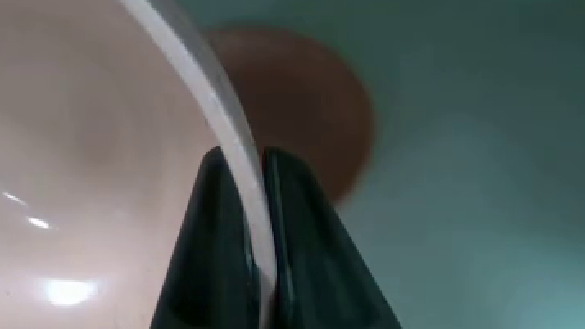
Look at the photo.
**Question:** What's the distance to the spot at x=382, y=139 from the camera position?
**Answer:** Around 316 mm.

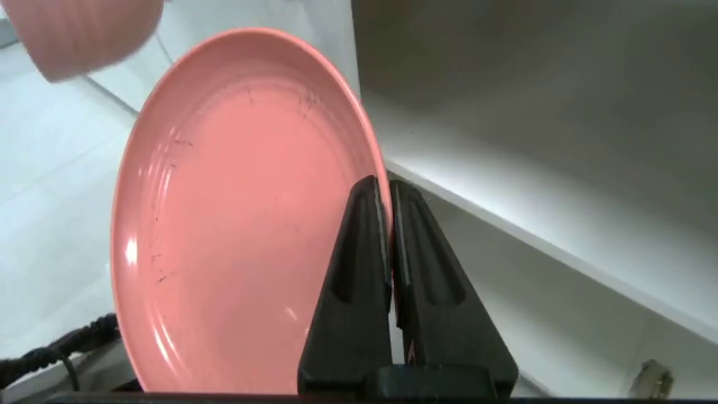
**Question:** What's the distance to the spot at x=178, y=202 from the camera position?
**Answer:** Around 196 mm.

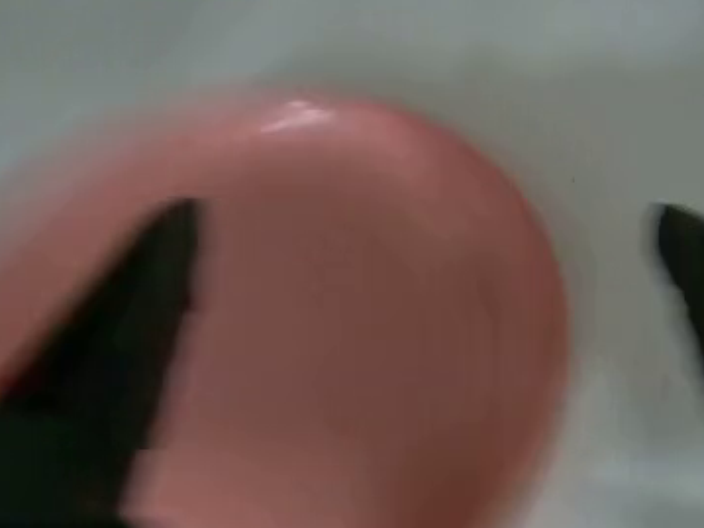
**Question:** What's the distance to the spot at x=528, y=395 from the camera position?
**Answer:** Around 168 mm.

